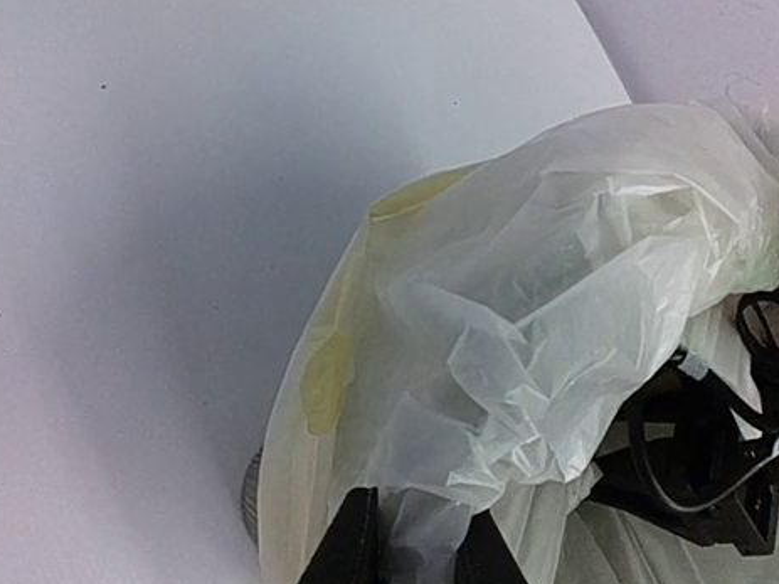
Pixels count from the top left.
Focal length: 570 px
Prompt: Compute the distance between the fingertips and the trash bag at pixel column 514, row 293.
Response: 4.7 cm away.

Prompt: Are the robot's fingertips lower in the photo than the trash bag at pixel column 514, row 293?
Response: Yes.

